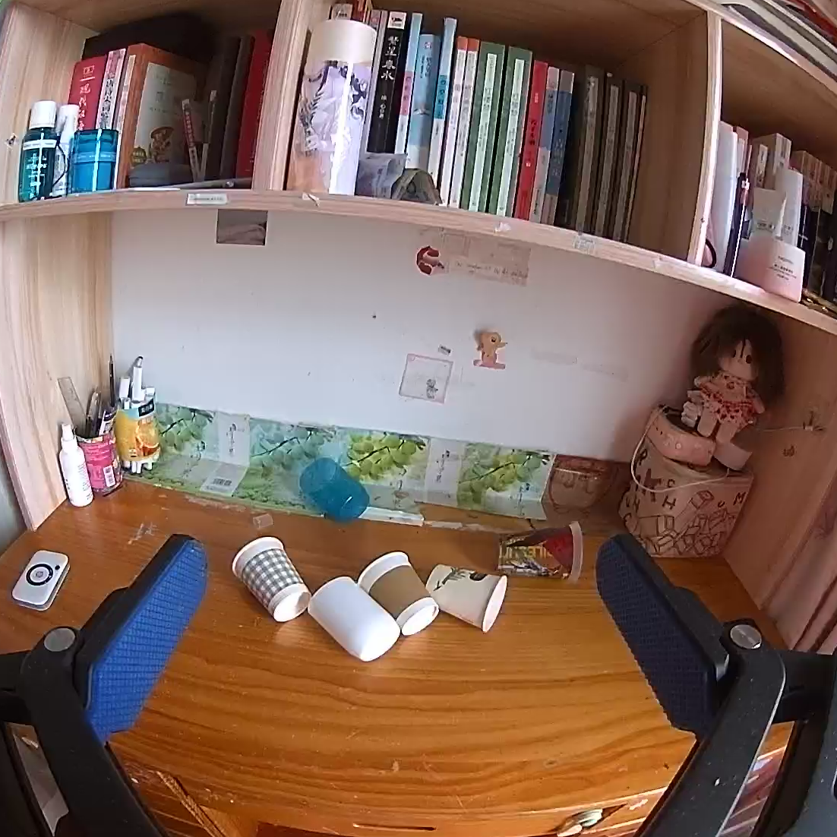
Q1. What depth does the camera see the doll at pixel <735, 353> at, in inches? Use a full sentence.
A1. The camera sees the doll at pixel <735, 353> at a depth of 23.2in.

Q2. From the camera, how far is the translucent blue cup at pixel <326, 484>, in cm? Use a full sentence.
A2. The camera is separated from the translucent blue cup at pixel <326, 484> by 68.9cm.

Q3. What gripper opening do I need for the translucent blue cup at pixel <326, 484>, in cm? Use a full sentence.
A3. Width-wise, the translucent blue cup at pixel <326, 484> comes in at 7.0cm.

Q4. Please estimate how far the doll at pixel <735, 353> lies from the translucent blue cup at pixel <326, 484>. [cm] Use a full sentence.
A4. The distance separating the doll at pixel <735, 353> and the translucent blue cup at pixel <326, 484> is roughly 67.6cm.

